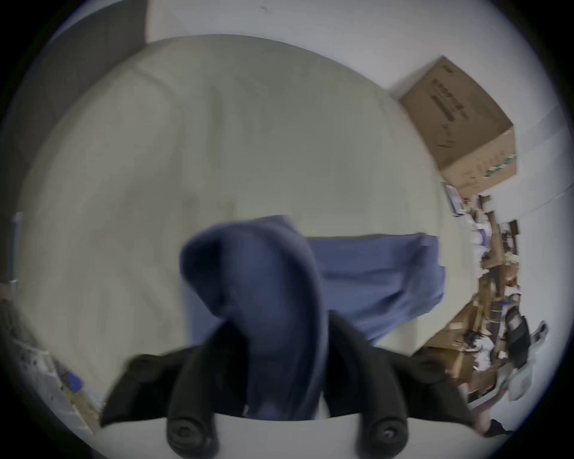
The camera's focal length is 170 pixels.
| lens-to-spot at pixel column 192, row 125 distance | 8 inches |
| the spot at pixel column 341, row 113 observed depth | 13 inches |
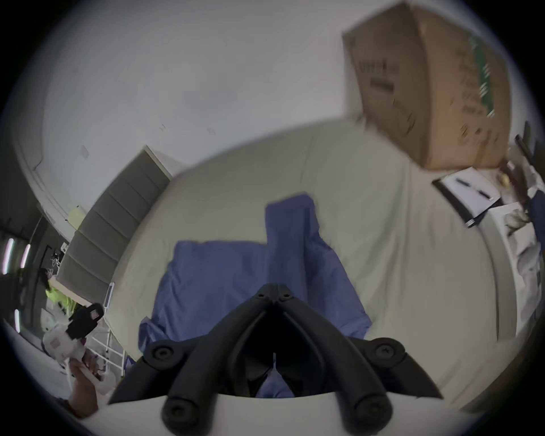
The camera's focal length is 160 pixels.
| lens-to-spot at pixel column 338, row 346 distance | 2 inches |
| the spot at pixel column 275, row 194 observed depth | 18 inches |
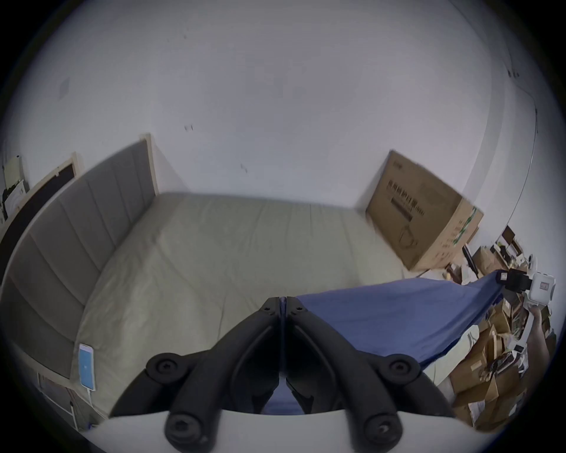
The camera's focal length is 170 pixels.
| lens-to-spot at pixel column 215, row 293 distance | 19 inches |
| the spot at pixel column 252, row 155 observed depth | 35 inches |
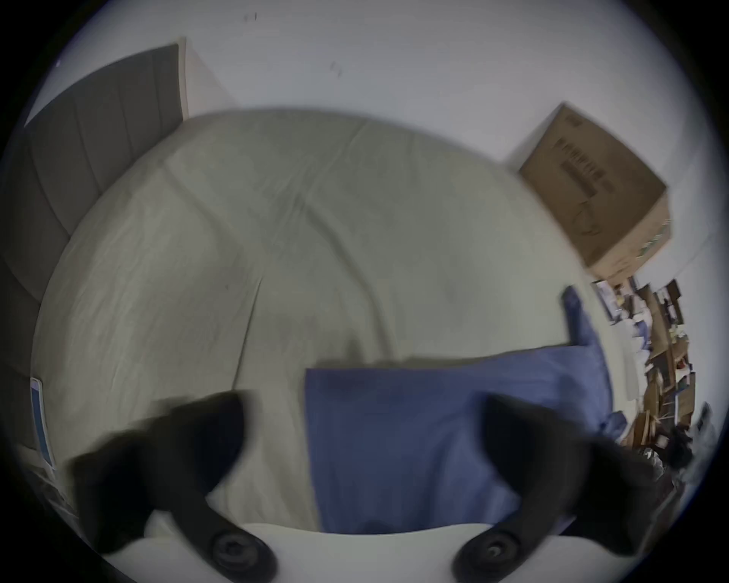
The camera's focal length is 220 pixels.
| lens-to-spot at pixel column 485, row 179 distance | 20 inches |
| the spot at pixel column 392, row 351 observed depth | 8 inches |
